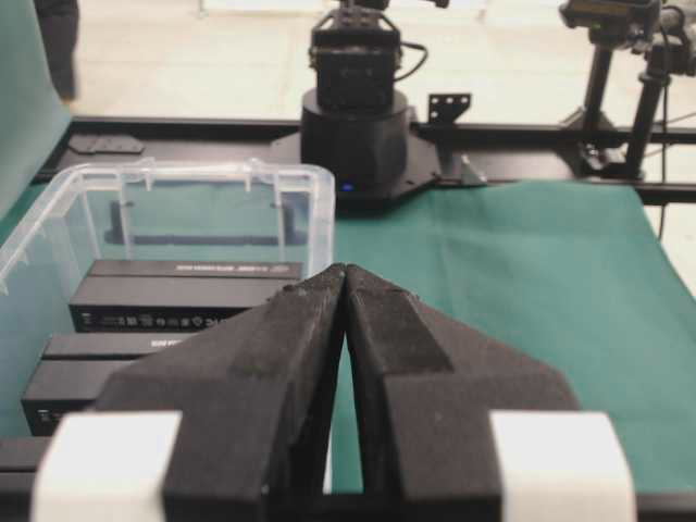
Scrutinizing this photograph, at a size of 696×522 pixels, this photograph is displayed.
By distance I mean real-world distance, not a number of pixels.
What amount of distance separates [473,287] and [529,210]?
0.504 feet

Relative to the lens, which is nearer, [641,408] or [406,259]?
[641,408]

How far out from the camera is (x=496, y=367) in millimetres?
67

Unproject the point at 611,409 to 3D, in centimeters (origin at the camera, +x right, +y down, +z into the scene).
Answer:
(3.8, 2.1, 9.6)

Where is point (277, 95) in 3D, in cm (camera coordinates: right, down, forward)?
(-22.4, -60.0, 258.9)

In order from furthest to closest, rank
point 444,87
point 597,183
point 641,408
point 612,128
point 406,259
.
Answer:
point 444,87
point 612,128
point 597,183
point 406,259
point 641,408

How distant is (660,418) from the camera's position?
8.7 centimetres

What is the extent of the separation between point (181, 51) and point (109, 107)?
25.27 inches

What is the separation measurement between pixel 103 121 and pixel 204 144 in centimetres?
13.8

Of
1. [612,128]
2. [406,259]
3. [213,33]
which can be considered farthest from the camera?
[213,33]

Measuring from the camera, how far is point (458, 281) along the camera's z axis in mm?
641

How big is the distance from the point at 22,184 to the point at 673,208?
70.6 centimetres

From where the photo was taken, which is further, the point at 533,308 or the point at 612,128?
the point at 612,128

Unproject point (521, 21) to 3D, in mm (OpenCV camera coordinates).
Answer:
(895, -1145, 3372)

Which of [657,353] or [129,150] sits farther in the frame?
[129,150]

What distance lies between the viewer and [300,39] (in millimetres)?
3132

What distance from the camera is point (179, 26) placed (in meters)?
3.25

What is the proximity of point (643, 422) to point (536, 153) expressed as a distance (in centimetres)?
80.7

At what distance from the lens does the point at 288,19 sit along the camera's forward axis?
11.106 ft

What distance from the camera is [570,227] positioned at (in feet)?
2.35

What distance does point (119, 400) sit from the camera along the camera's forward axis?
6.2cm

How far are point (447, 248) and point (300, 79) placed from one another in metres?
2.18

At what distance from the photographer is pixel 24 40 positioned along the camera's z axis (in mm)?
763
